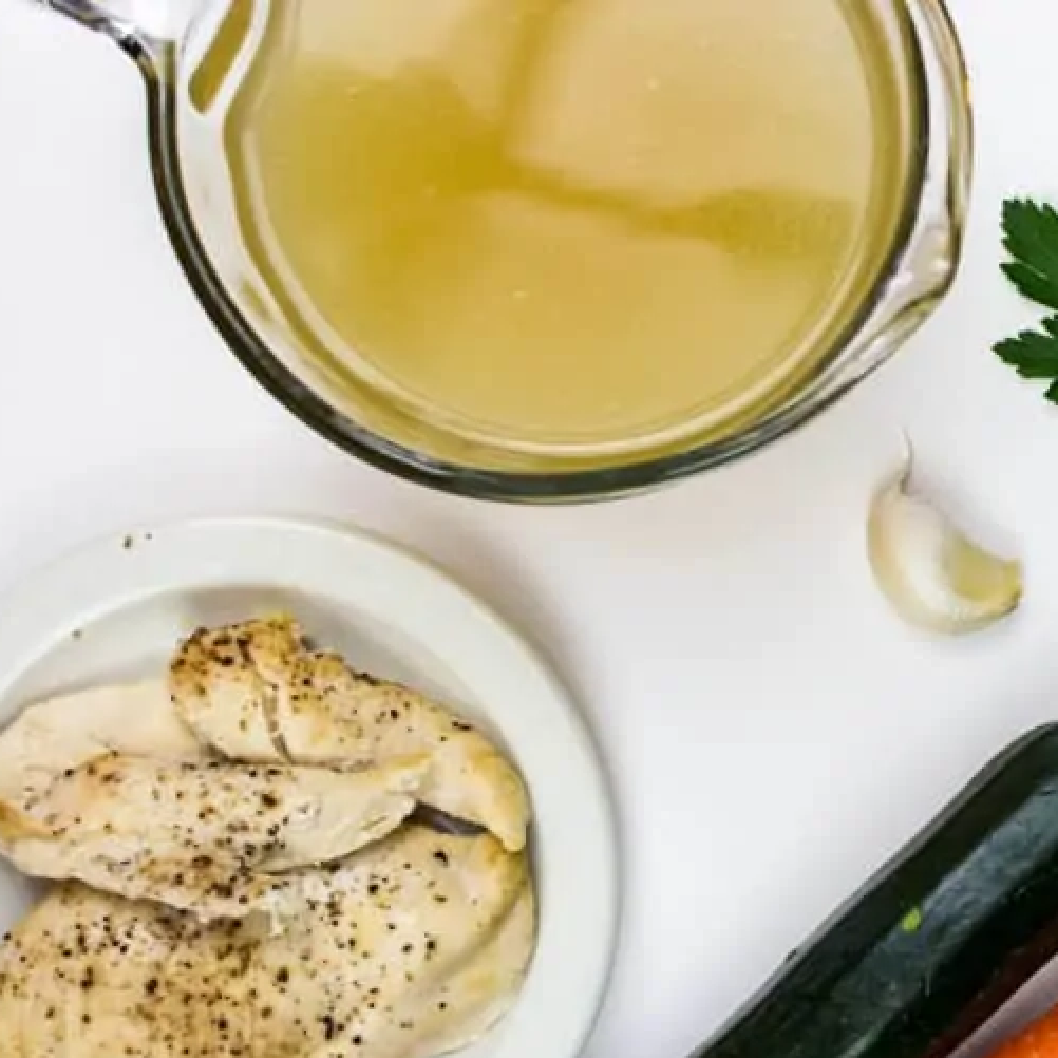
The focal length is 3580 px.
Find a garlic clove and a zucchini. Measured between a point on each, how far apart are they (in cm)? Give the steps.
Garlic clove: at (936, 564), depth ≈ 74.5 cm
Zucchini: at (826, 1046), depth ≈ 73.7 cm
Gap across the image ≈ 10.2 cm
Depth gap = 74.5 - 73.7 = 0.8 cm
Total distance = √(gap across the image² + depth gap²) = √(10.2² + 0.8²) = 10.2 cm
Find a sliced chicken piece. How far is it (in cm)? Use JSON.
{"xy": [199, 824], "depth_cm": 72.6}
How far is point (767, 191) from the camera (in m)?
0.65
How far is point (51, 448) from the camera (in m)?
0.76
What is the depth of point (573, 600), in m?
0.76
